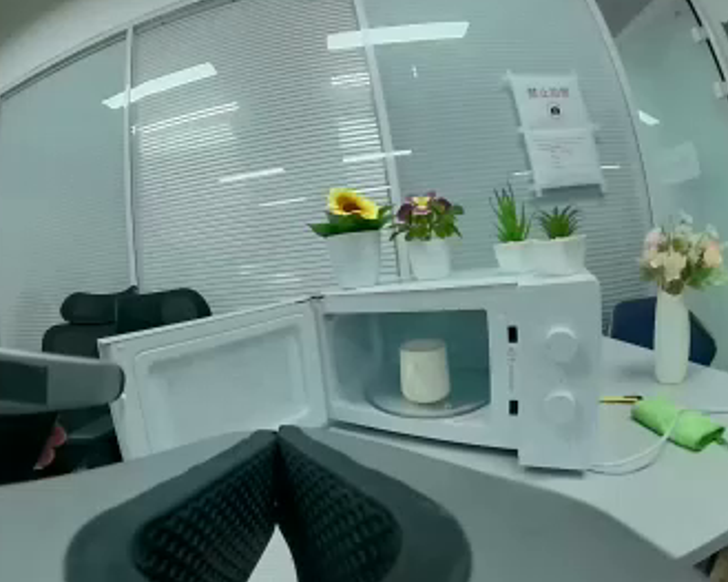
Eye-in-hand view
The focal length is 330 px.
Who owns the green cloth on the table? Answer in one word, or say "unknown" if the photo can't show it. Unknown
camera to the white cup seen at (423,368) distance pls 559 mm
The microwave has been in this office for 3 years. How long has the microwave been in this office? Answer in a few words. 3 years
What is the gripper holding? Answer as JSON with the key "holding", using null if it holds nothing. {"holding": null}
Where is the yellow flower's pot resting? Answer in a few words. On top of the microwave
